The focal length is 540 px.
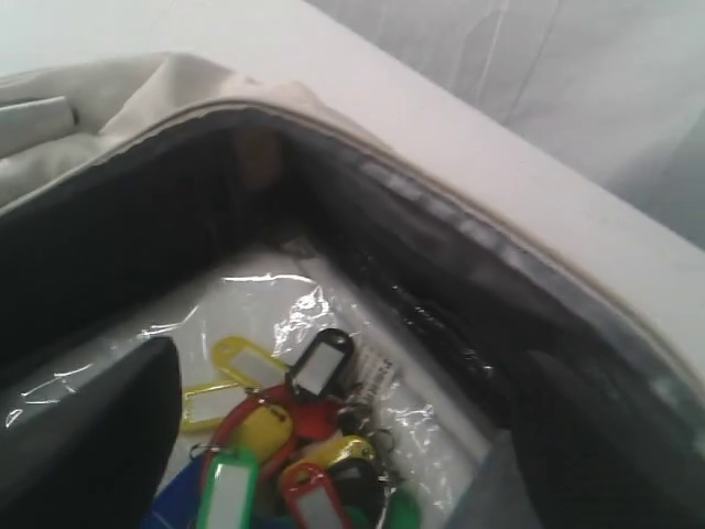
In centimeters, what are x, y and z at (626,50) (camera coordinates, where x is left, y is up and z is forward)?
(-25.2, 17.5, 50.3)

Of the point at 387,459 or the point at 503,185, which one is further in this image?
the point at 503,185

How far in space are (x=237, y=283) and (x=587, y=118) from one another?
16.75 inches

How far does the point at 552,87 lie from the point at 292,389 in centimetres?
45.7

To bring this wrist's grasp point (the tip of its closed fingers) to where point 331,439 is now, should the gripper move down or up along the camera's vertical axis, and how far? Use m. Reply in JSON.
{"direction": "down", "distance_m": 0.061}

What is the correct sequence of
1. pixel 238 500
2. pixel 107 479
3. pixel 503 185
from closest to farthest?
pixel 107 479 < pixel 238 500 < pixel 503 185

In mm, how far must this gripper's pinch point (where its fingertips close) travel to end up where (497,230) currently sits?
67

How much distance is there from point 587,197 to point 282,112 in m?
0.39

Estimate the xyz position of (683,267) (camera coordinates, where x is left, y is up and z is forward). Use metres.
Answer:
(-0.284, -0.023, 0.468)

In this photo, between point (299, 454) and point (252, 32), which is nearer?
point (299, 454)

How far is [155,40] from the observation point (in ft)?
1.89

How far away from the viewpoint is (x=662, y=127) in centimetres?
52.0

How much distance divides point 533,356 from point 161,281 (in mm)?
245

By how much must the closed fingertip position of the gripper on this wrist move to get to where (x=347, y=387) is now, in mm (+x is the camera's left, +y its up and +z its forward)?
(1, -42, 155)

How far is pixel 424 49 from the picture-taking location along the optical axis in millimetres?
653

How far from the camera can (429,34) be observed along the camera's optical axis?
0.64 metres

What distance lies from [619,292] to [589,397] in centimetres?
39.0

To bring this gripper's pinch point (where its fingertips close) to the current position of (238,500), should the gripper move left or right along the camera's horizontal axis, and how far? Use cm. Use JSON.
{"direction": "left", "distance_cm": 4.6}

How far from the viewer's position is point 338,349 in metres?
0.28

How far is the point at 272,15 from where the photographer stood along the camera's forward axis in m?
0.62

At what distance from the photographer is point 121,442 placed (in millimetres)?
91

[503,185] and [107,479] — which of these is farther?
[503,185]

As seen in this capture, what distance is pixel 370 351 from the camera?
289mm

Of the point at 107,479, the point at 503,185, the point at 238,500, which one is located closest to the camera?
the point at 107,479

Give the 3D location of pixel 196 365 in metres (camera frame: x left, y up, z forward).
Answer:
(0.082, -0.066, 0.288)

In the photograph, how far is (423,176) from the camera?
173 mm

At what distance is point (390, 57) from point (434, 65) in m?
0.08
